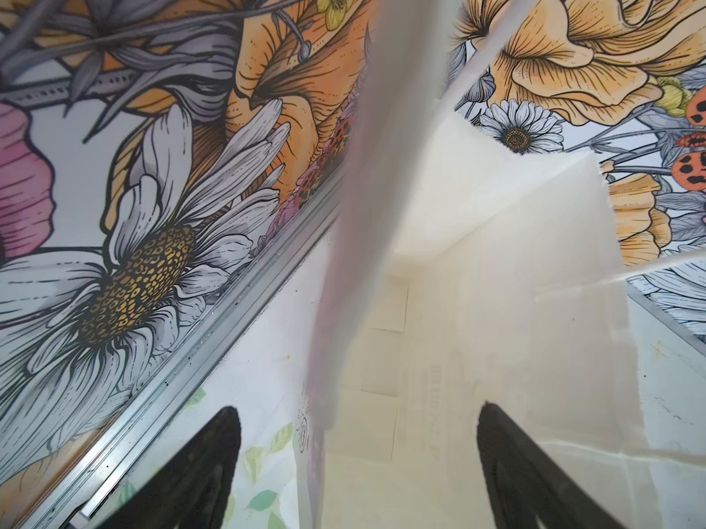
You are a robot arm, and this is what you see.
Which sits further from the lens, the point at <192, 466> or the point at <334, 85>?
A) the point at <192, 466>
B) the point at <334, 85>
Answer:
B
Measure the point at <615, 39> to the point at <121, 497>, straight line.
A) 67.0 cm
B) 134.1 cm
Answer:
A
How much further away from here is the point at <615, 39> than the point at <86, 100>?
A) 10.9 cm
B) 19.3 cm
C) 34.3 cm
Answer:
B
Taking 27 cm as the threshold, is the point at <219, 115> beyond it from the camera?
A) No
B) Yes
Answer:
A
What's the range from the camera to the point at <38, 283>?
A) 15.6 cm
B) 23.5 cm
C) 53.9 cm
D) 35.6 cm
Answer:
A
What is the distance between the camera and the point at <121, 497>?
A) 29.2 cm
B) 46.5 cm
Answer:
A
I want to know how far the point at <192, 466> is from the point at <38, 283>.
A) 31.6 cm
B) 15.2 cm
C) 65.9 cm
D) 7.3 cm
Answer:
B
